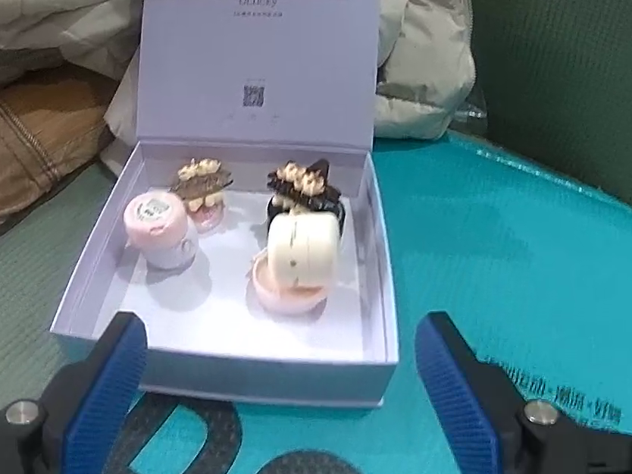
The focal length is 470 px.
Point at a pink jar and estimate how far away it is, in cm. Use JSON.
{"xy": [157, 230], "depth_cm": 33.9}
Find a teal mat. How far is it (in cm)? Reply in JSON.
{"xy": [549, 276], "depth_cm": 38.4}
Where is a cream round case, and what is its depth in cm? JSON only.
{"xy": [302, 249], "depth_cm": 31.4}
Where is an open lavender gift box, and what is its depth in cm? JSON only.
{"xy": [224, 370], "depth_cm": 27.1}
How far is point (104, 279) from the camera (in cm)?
35.3
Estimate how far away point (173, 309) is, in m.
0.351
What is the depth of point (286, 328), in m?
0.342
